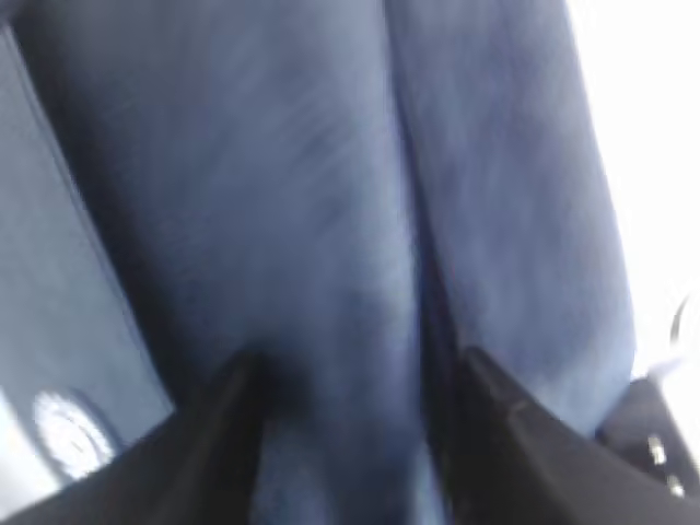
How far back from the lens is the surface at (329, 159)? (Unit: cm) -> 9.3 cm
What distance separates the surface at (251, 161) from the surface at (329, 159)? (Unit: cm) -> 1.4 cm
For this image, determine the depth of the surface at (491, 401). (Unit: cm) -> 9.5 cm
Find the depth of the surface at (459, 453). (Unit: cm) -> 11.3 cm
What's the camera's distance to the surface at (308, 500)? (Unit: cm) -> 11.0 cm
